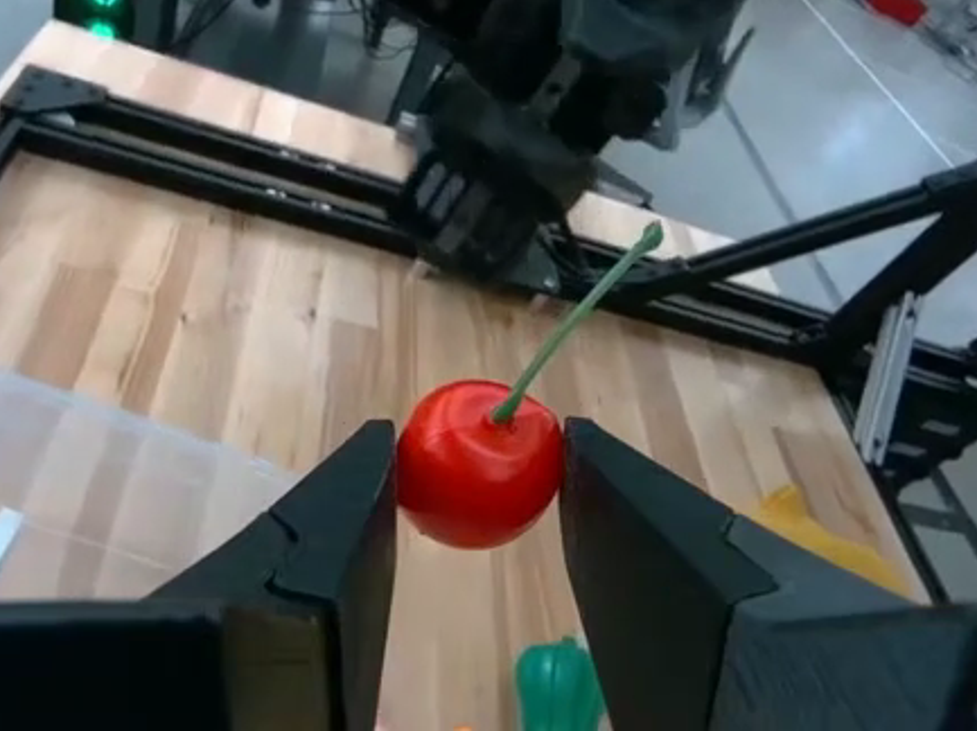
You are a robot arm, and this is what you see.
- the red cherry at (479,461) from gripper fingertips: 1.5 cm
